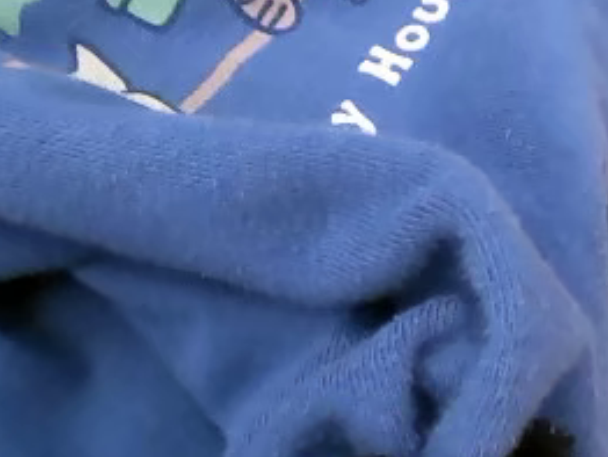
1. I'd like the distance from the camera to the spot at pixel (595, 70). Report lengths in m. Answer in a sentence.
I'd estimate 0.144 meters.
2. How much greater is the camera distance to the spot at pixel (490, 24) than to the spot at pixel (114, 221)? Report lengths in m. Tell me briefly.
Something like 0.022 meters.
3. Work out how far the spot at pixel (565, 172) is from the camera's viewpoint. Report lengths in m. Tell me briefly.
Depth: 0.129 meters.
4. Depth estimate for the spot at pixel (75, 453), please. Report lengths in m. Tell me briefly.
Depth: 0.136 meters.
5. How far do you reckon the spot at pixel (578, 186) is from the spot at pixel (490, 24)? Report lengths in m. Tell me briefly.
Around 0.040 meters, point to point.
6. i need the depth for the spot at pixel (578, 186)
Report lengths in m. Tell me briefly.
Looks like 0.128 meters.
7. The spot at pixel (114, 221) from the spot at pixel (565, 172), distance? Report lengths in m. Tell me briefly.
About 0.074 meters.
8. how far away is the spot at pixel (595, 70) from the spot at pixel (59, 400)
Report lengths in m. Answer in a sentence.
They're about 0.113 meters apart.
